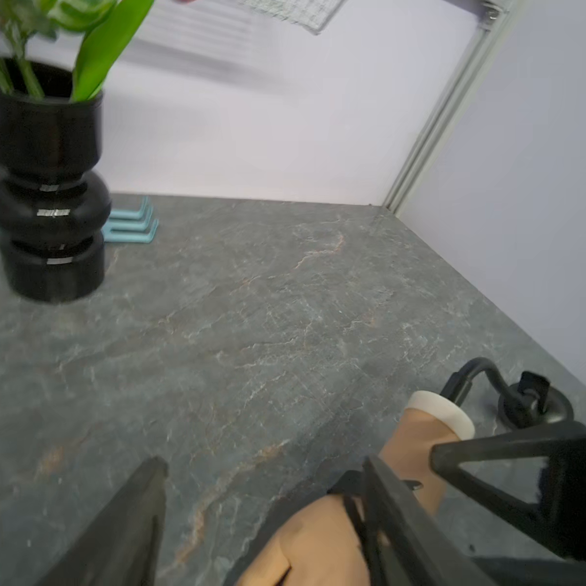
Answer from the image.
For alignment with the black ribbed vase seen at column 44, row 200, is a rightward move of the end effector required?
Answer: no
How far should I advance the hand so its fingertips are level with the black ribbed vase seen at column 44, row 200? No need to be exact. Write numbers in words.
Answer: two hundred nine millimetres
